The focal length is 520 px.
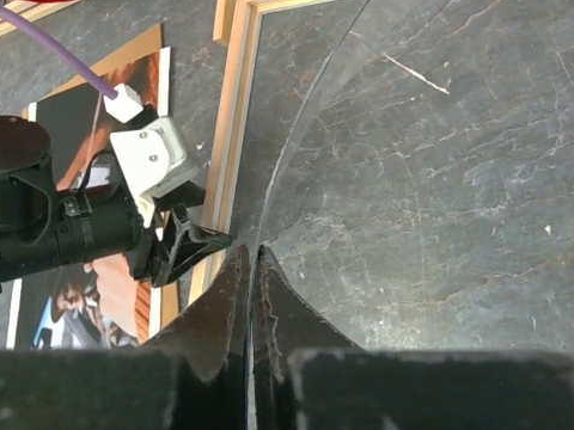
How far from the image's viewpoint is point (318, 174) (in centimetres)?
45.0

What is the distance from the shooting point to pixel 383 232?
16.11 inches

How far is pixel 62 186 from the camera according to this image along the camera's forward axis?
0.67 m

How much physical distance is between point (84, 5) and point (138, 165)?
479 millimetres

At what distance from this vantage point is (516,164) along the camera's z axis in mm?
362

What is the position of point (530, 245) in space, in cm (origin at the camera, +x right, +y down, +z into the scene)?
(16.0, 2.0, 35.0)

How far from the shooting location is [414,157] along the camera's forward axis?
0.40 m

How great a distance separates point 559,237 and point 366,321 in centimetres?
14.8

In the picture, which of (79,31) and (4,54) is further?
(4,54)

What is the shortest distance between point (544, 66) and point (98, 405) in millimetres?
394

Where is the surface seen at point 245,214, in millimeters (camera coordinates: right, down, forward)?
(-40, -1, 488)

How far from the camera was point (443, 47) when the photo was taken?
40.1 cm

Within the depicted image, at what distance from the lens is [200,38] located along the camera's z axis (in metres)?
0.56

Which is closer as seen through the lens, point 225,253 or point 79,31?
point 225,253

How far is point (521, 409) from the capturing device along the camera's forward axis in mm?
32

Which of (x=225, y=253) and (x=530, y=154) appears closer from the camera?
(x=530, y=154)

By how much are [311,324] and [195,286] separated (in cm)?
43.6

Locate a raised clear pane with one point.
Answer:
(374,91)
